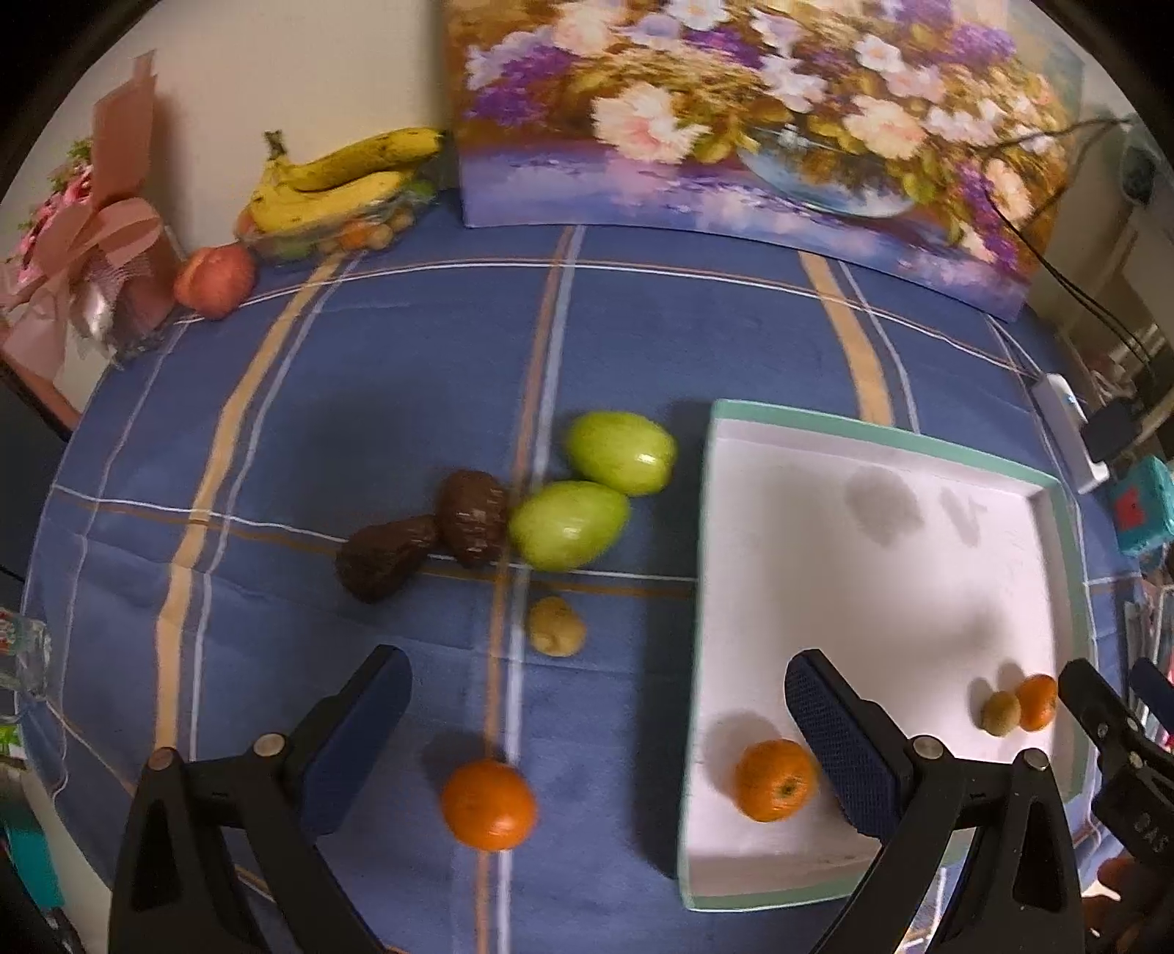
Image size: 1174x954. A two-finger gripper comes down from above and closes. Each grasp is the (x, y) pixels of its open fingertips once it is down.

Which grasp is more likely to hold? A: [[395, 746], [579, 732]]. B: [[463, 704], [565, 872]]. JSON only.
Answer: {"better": "B", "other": "slips"}

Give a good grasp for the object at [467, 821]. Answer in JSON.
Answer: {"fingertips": [[442, 751], [549, 845]]}

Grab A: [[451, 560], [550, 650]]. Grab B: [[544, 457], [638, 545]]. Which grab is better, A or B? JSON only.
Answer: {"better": "B", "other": "misses"}

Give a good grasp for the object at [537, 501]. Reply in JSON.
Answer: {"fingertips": [[547, 461], [638, 536]]}

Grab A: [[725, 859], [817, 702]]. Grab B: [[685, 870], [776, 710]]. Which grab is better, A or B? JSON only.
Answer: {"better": "A", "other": "blocked"}

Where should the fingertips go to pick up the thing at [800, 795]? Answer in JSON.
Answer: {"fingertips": [[731, 834], [792, 718]]}

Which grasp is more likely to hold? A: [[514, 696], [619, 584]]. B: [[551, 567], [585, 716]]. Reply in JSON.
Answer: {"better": "A", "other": "blocked"}

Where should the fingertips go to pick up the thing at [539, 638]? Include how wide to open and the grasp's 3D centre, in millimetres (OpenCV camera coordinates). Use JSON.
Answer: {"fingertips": [[511, 654], [601, 605]], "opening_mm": 44, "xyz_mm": [-16, 49, 189]}

